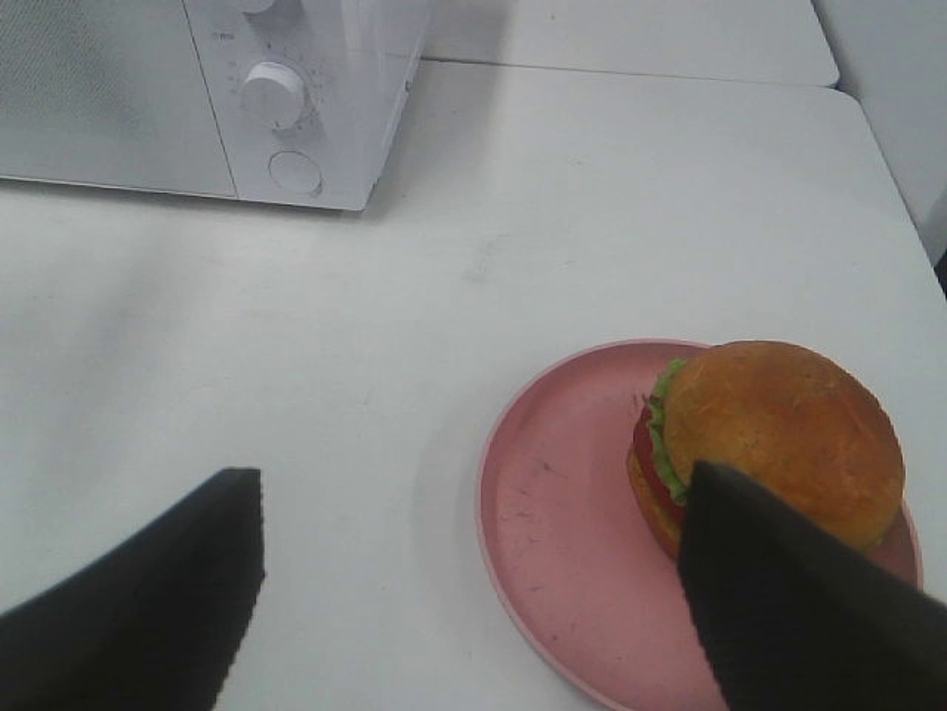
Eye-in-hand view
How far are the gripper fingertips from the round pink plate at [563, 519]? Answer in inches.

~10.9 inches

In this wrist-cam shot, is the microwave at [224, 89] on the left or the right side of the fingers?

left

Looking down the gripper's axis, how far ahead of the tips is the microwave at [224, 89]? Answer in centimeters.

~39.1 centimeters

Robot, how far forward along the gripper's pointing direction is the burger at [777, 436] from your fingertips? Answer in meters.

~0.166 meters

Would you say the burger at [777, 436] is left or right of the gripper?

right

